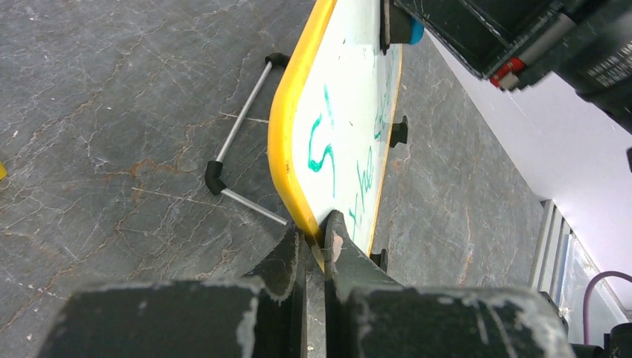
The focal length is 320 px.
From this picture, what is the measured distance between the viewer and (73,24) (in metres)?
0.217

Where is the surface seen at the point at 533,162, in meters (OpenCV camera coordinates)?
(0.370, -0.031, 0.555)

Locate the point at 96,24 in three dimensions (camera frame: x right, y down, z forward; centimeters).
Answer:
(-15.9, -11.0, 22.5)

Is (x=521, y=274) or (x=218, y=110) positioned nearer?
(x=218, y=110)

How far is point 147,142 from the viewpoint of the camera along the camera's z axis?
0.724 feet

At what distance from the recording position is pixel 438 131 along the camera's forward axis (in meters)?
0.438

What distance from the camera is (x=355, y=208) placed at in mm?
172

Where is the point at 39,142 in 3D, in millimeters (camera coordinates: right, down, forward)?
(-165, -22, 187)

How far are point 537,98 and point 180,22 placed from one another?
514 millimetres

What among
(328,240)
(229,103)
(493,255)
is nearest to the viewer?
(328,240)

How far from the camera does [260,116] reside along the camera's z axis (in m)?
0.280

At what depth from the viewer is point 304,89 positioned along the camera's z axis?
9.7 centimetres

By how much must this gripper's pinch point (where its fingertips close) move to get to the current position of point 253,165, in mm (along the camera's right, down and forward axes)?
(-53, -31, 113)

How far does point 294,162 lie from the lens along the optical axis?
9.3 cm

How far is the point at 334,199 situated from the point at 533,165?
56.2 cm

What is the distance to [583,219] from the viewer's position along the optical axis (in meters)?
0.580

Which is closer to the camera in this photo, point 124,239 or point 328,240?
point 328,240

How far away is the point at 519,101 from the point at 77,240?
589 millimetres

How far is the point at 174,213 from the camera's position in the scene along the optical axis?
0.217m

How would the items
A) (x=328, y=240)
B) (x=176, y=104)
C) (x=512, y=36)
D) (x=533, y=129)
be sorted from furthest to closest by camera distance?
(x=533, y=129), (x=176, y=104), (x=512, y=36), (x=328, y=240)

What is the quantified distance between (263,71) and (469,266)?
32.1cm

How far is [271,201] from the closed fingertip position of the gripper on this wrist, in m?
0.119

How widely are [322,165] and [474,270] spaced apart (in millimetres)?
348

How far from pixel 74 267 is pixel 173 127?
10.8cm

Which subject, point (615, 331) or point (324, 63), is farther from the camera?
point (615, 331)

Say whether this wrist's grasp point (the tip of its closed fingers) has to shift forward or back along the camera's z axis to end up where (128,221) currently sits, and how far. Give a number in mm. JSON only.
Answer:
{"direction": "forward", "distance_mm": 51}

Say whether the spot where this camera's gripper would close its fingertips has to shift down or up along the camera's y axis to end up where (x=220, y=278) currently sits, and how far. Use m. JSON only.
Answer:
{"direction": "down", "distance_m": 0.049}
